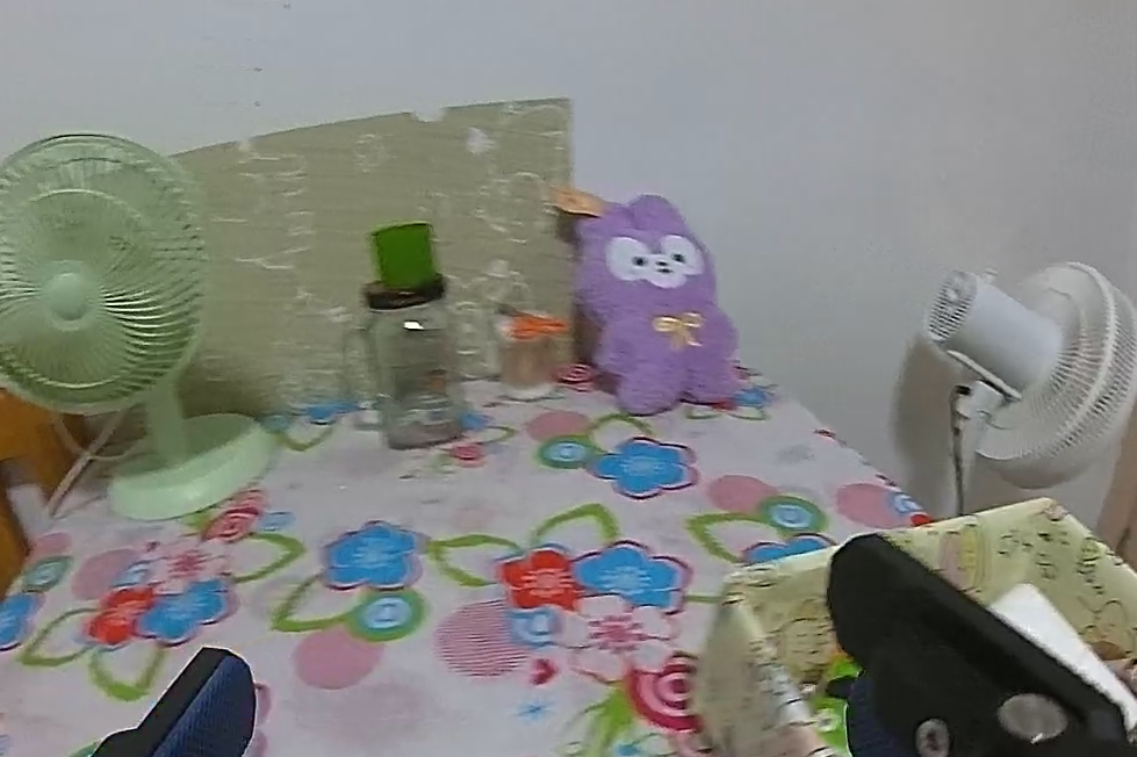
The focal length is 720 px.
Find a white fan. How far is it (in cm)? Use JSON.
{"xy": [1040, 373], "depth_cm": 68.7}
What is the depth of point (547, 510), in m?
0.519
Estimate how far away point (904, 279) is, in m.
0.824
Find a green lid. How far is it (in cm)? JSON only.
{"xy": [404, 256], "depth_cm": 55.8}
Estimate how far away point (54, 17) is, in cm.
47.7
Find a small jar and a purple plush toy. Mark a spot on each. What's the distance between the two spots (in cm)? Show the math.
Small jar: at (534, 355), depth ≈ 67.0 cm
Purple plush toy: at (662, 309), depth ≈ 63.3 cm
Gap in the image plane ≈ 12.2 cm
Depth gap = 67.0 − 63.3 = 3.7 cm
Straight-line distance = √(gap in the image plane² + depth gap²) = √(12.2² + 3.7²) = 12.7 cm
